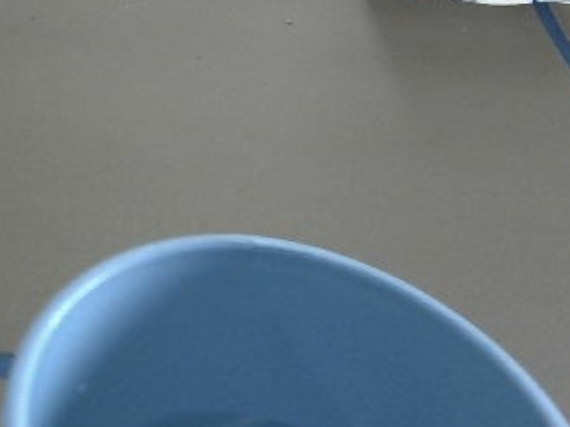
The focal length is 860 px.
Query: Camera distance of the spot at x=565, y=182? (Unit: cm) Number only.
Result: 41
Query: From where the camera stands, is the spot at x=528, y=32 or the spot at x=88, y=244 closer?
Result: spot at x=88, y=244
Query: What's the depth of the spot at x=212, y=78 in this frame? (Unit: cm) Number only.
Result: 44
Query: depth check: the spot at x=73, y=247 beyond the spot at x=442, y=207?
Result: no
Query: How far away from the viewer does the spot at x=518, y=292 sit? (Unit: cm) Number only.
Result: 33
